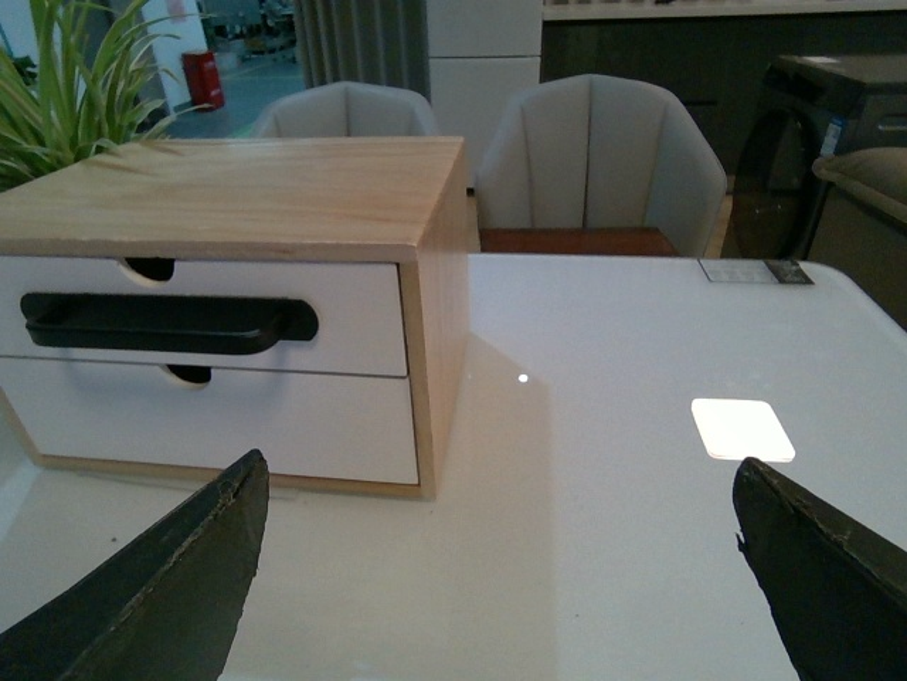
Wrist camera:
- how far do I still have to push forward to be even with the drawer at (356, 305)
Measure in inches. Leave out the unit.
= 9
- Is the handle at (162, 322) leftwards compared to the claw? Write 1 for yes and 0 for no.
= 1
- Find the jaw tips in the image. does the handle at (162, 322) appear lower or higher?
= higher
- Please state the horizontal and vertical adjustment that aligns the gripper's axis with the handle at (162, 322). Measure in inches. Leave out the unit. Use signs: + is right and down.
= (-7, 4)
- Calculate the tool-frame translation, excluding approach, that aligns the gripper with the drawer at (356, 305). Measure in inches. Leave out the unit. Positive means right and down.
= (-3, 3)
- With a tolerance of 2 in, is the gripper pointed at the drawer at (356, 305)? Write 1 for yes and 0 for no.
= 0
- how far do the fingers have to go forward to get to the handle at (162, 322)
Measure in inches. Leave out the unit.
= 9
